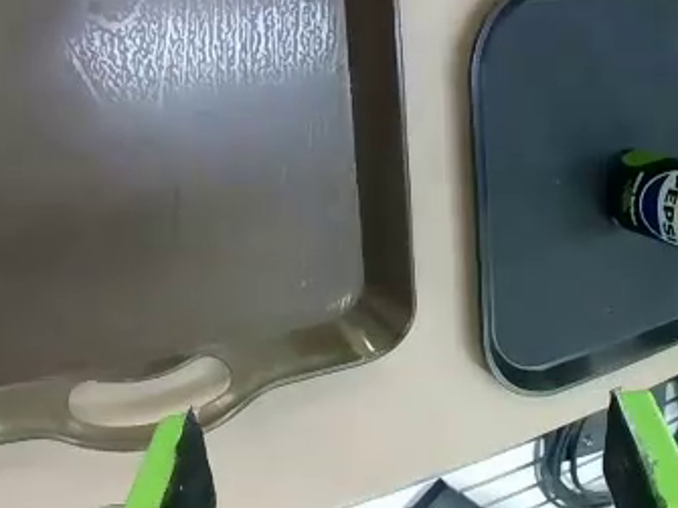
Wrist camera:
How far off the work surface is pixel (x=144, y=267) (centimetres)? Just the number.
0.0

